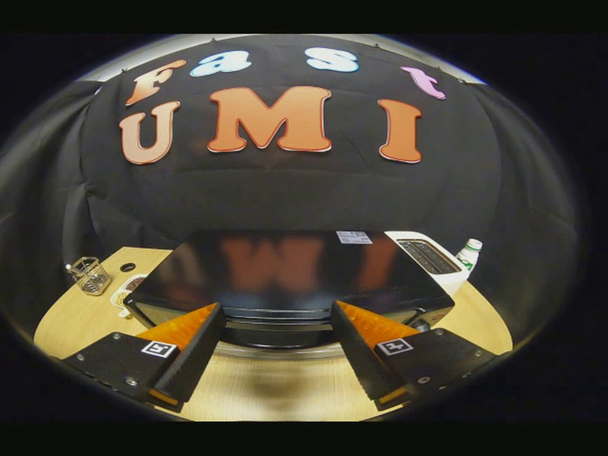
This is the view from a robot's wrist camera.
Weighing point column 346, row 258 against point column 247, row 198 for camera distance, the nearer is point column 346, row 258.
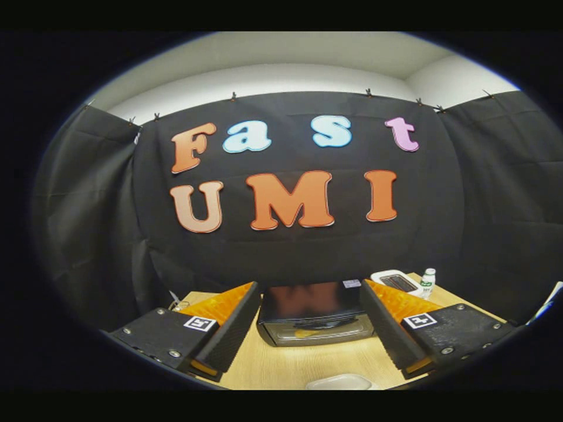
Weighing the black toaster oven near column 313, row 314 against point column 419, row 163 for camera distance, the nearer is the black toaster oven near column 313, row 314.
